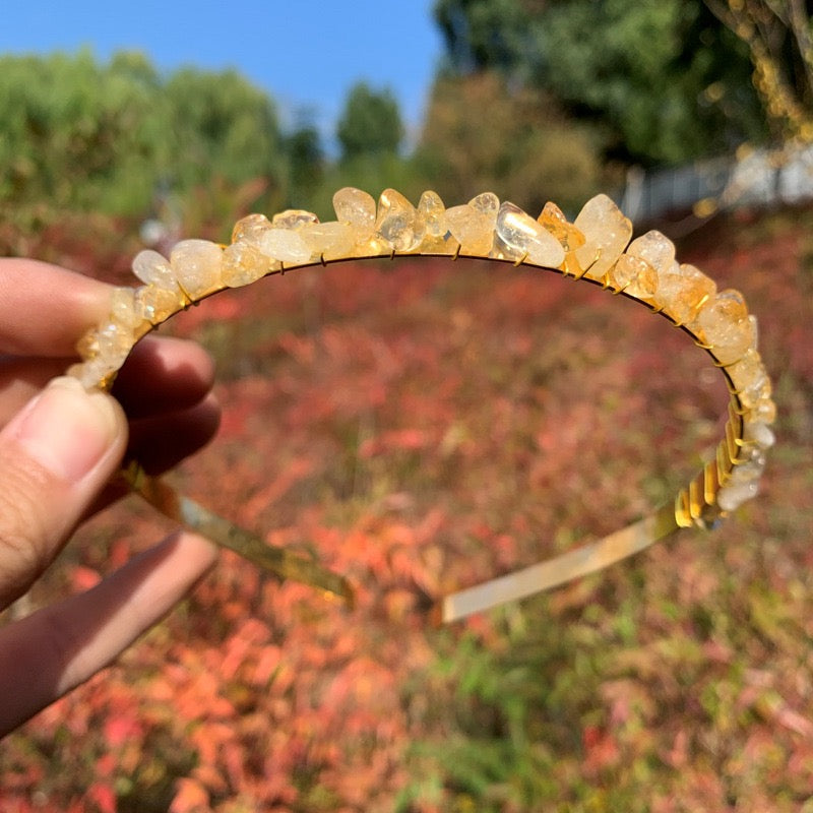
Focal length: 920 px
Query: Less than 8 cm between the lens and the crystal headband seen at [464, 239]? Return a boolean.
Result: False
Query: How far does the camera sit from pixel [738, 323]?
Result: Approximately 18.6 cm
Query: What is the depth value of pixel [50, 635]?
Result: Approximately 21.0 cm
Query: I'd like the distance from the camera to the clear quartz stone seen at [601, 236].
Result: Approximately 17.6 cm
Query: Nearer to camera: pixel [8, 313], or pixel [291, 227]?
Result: Pixel [291, 227]
